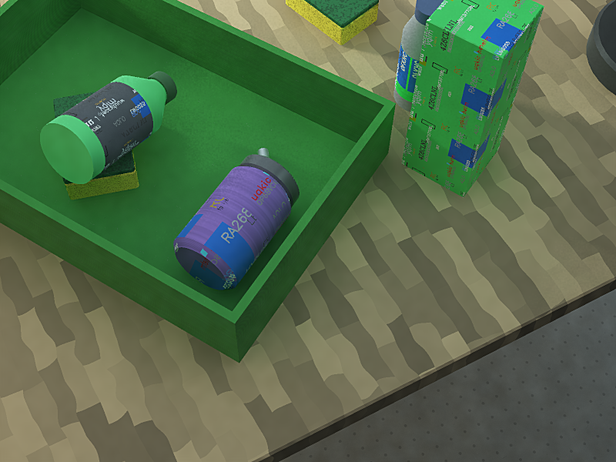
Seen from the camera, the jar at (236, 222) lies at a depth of 76.4 cm.
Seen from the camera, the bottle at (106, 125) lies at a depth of 77.2 cm.
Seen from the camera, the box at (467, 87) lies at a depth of 74.7 cm.
